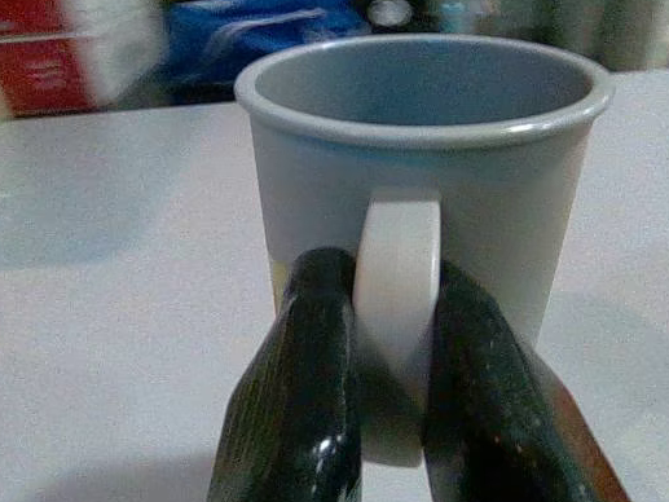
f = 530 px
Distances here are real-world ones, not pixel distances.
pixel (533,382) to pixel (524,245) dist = 2.0 inches
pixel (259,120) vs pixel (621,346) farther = Pixel (621,346)
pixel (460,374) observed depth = 2.5 inches
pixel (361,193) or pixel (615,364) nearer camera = Pixel (361,193)
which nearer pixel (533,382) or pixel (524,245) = Pixel (533,382)
